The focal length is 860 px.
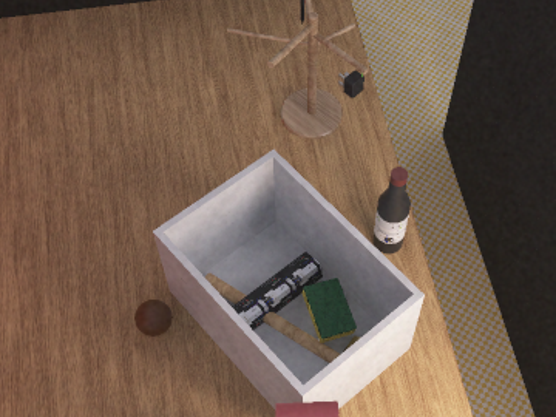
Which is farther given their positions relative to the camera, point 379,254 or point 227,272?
point 227,272

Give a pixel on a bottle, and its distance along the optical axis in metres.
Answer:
[393, 213], 1.542 metres

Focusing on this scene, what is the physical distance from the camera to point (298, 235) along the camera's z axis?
164.5 centimetres

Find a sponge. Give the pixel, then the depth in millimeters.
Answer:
[329,309], 1542 millimeters

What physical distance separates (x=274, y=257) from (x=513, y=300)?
2.883 ft

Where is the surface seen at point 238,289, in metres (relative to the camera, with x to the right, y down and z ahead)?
(-0.074, 0.153, 1.626)

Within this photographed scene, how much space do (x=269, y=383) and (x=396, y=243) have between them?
0.392 m

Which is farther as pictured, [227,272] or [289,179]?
[227,272]

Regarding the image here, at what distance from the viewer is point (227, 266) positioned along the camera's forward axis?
165.3cm

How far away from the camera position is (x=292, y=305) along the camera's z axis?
1606 mm

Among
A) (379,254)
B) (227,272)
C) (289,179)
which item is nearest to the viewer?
(379,254)

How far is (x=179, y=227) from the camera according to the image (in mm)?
1471

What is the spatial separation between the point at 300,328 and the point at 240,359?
148 millimetres

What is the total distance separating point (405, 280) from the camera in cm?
138.4

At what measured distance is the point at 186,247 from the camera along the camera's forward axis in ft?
5.028

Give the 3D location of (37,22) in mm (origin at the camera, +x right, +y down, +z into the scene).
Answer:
(-537, -417, 2001)

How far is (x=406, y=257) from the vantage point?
165.7 centimetres

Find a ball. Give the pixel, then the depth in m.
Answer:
(153, 317), 1.533 m

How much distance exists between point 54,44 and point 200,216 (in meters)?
0.704

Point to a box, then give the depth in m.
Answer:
(278,289), 1.572 m

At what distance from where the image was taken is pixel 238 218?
1.590 metres
